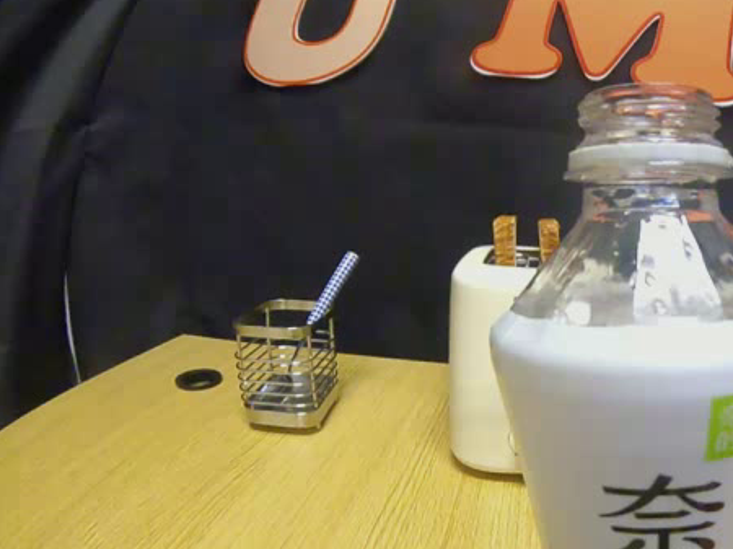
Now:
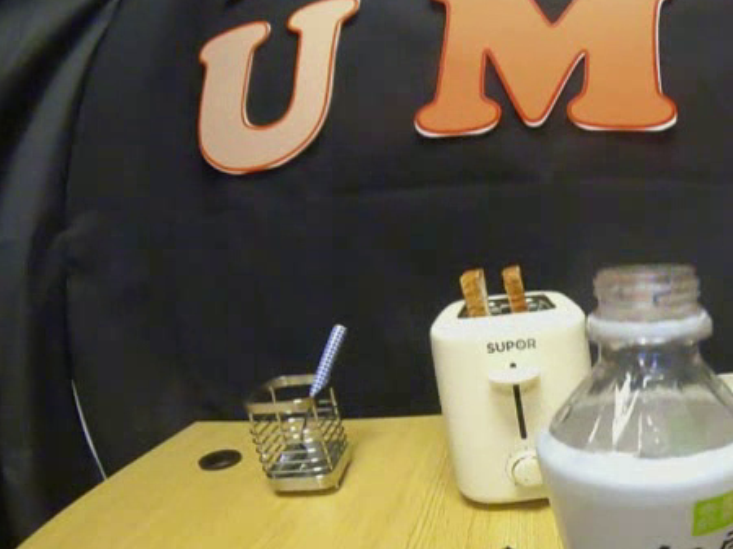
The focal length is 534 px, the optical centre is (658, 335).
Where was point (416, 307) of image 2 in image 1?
[440, 245]
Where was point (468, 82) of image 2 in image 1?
[534, 26]
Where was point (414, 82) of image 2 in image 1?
[478, 18]
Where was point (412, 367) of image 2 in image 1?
[424, 309]
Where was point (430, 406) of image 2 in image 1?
[436, 353]
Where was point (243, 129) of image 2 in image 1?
[291, 43]
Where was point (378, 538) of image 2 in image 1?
[349, 496]
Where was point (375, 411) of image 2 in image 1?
[374, 350]
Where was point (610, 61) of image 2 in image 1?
[684, 28]
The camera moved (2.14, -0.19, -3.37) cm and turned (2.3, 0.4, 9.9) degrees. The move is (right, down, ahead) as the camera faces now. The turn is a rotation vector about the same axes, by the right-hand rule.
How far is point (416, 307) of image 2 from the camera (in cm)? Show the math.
Match in image 1: (440, 245)
Lens distortion: too large to triangulate
Depth by eye ~ 60.7 cm
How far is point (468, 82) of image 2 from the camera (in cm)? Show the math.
Match in image 1: (534, 26)
Lens distortion: too large to triangulate
Depth by eye ~ 56.0 cm
